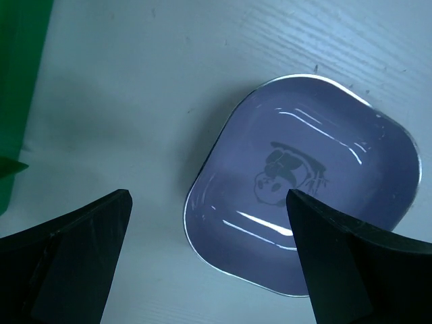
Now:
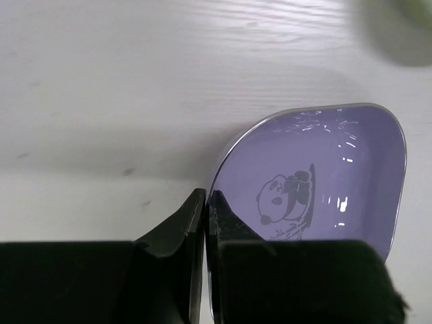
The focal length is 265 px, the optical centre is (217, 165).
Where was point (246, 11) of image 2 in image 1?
out of view
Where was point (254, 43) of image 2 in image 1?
out of view
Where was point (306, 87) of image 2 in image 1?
out of view
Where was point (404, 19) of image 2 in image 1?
out of view
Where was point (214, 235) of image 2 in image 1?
on the gripper
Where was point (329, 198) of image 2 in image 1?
out of view
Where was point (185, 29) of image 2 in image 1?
out of view
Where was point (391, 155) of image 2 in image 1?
out of view
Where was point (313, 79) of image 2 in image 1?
out of view
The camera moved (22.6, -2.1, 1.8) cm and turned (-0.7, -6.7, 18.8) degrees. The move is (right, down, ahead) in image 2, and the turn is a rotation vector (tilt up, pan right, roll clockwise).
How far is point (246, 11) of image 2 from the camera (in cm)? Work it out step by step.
Same point in image 1: out of view, so can't triangulate
Depth ≈ 16.1 cm
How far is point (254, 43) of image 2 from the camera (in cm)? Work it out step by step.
Same point in image 1: out of view, so can't triangulate
Depth ≈ 16.7 cm
